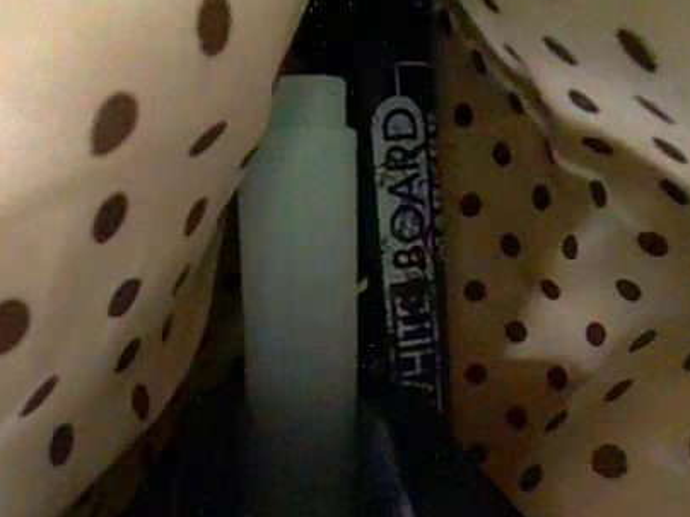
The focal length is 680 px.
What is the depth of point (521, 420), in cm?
10.0
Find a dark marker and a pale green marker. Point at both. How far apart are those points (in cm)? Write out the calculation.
Dark marker: pixel (405, 238), depth ≈ 10.3 cm
Pale green marker: pixel (304, 374), depth ≈ 8.5 cm
Offset in the image plane ≈ 2.6 cm
Depth offset = 10.3 - 8.5 = 1.8 cm
Straight-line distance = √(offset in the image plane² + depth offset²) = √(2.6² + 1.8²) = 3.2 cm
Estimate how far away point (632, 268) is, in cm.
9.1
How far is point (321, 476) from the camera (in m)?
0.09
